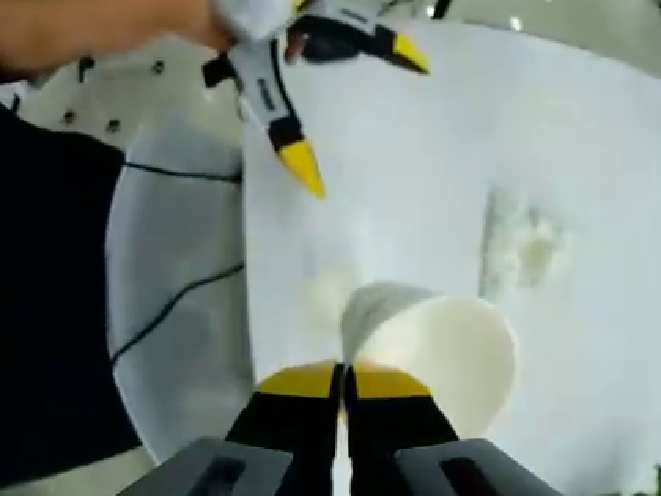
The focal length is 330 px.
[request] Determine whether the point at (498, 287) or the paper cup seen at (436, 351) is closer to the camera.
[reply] The paper cup seen at (436, 351)
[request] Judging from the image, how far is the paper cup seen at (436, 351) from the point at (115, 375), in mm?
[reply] ~329mm
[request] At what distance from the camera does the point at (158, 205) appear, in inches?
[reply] ~13.4in
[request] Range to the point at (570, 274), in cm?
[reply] ~46.4cm
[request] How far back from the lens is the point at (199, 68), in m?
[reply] ~1.241m
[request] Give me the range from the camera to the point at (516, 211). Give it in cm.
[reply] ~41.0cm
